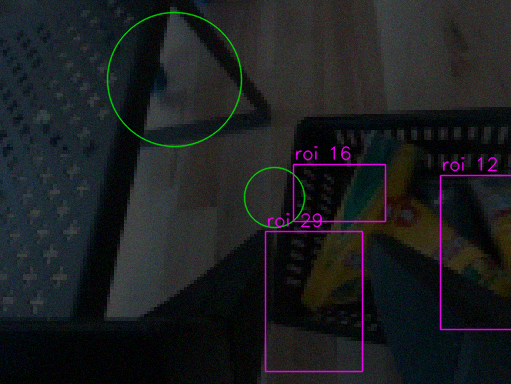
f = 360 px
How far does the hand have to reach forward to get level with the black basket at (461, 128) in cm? about 8.0cm
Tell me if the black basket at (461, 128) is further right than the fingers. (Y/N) Y
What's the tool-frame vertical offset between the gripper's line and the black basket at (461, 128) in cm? 2.4cm up
